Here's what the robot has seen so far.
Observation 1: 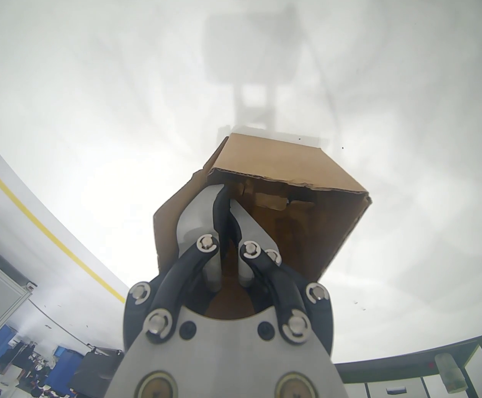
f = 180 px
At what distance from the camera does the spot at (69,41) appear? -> 0.132 meters
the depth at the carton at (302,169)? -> 0.117 meters
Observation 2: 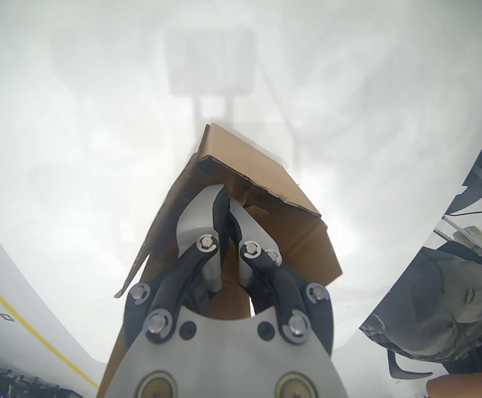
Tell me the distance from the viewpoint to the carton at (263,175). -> 0.127 meters
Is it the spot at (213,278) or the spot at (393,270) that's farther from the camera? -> The spot at (393,270)
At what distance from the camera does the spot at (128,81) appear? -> 0.135 meters
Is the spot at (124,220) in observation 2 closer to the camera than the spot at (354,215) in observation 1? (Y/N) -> N
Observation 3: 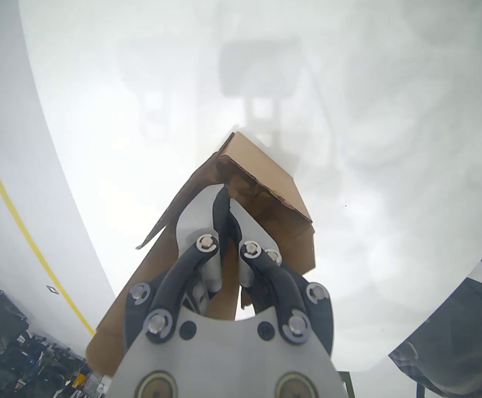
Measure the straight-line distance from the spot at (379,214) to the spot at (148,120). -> 0.285 meters
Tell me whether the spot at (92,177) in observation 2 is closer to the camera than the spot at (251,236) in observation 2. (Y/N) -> N
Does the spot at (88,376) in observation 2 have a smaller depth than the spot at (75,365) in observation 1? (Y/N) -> Y
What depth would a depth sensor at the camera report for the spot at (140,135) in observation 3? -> 0.194 meters
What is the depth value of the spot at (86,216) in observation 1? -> 0.229 meters
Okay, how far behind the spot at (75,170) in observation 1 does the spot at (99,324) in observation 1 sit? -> 1.910 meters
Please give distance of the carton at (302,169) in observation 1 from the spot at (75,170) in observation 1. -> 0.243 meters
